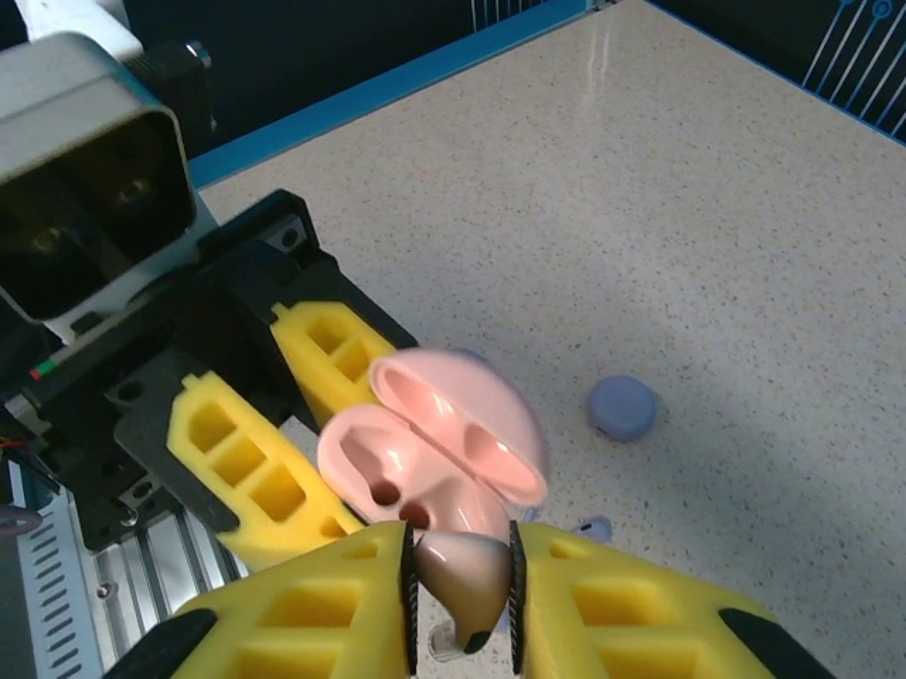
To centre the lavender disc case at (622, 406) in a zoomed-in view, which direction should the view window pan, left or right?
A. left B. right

B.

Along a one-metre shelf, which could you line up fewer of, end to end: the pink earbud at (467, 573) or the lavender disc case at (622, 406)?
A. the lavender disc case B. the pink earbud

A.

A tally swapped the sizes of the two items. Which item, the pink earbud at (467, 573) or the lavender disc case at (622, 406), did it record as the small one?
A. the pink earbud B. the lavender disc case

B.

